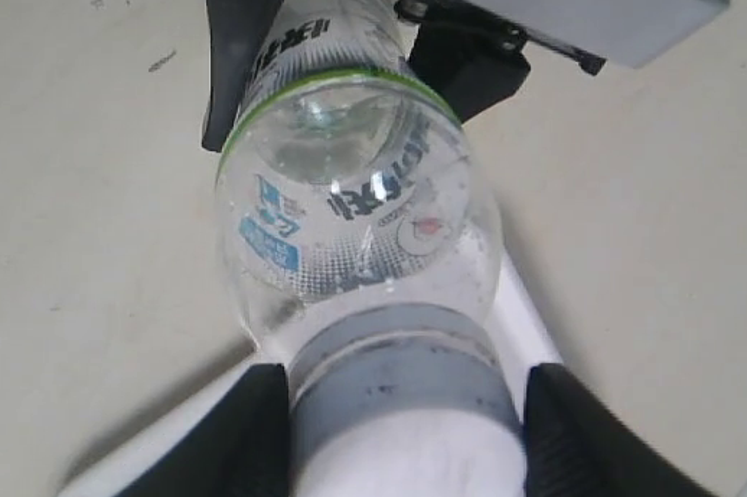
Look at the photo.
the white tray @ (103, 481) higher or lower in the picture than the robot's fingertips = lower
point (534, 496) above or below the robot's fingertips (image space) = below
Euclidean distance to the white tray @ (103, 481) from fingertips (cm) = 26.9
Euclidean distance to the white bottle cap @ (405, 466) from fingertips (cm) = 2.6
